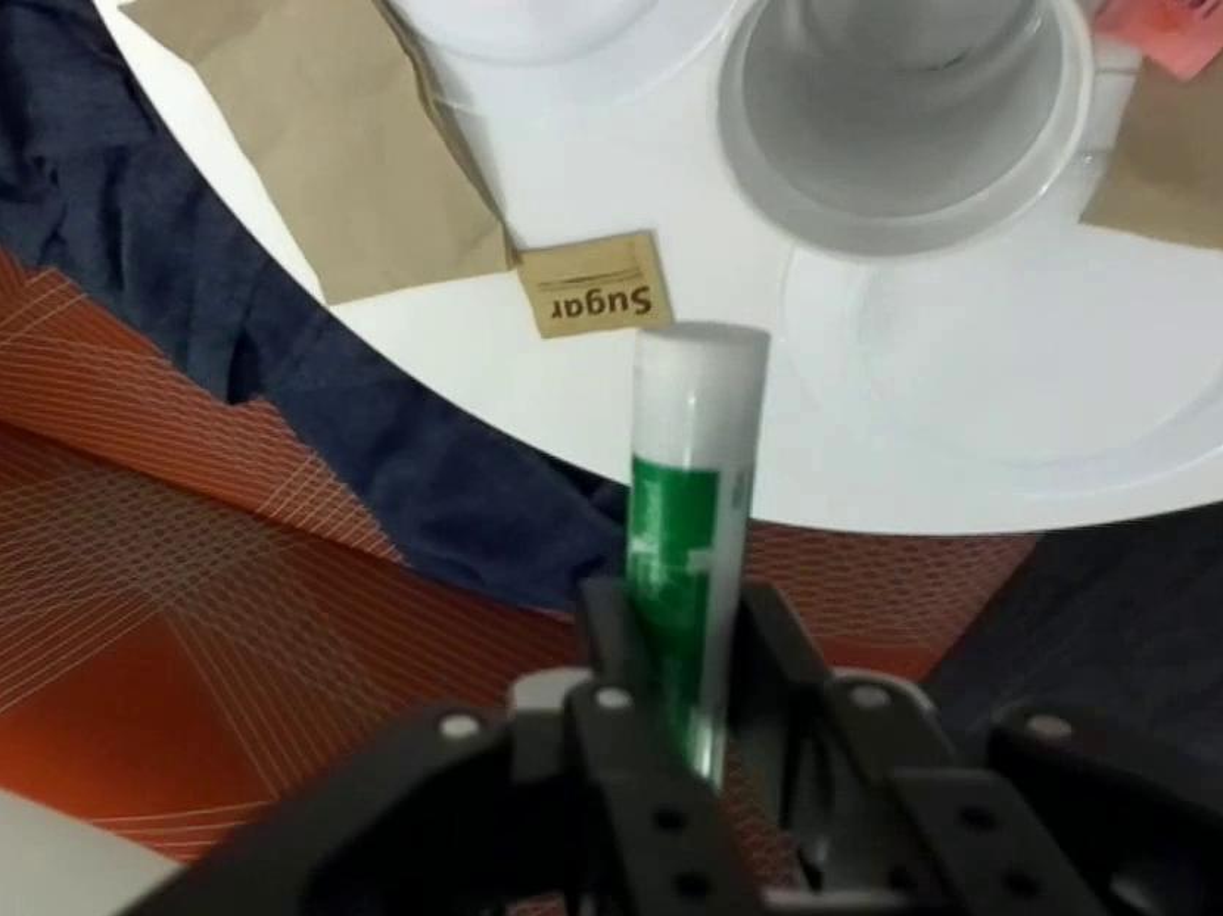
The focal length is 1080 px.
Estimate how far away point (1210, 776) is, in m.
0.111
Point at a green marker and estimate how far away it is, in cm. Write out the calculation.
Position in the image: (684, 551)
Edge pixels: (625, 545), (742, 558)
Span in pixels = sqrt((742 - 625)^2 + (558 - 545)^2) = 118 px
True span ≈ 1.6 cm
Distance from the camera = focal length * true span / span in pixels = 1080 * 1.6 / 118 = 14.6 cm
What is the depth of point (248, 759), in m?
1.031
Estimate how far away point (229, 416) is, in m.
1.072
